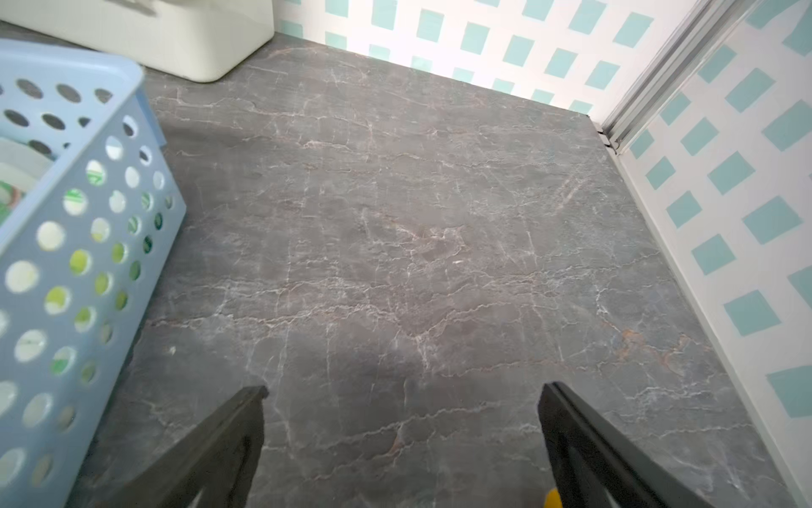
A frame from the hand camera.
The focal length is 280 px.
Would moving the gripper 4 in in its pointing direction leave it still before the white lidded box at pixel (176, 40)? Yes
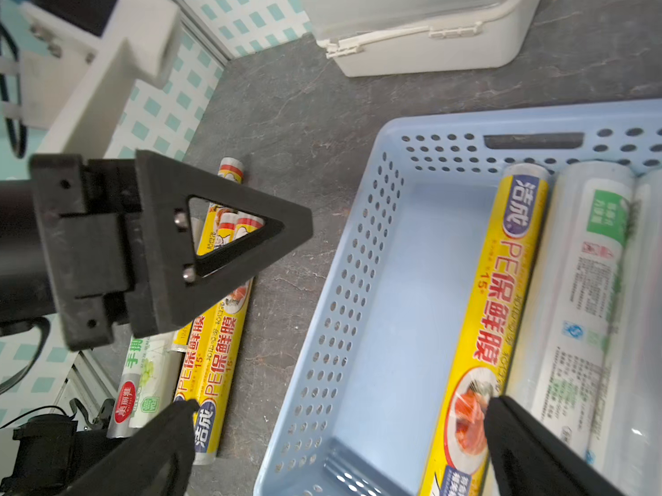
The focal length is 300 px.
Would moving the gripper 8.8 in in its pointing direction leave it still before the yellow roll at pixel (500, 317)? No
